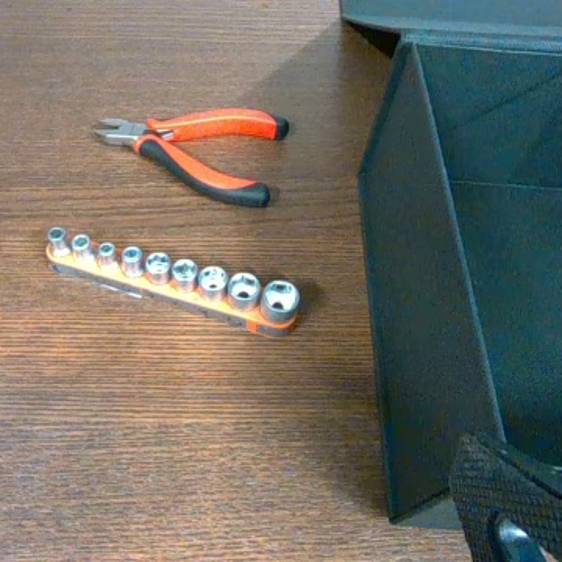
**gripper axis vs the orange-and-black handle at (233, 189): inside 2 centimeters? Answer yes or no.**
Yes.

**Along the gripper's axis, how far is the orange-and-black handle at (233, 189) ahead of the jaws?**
7.3 inches.

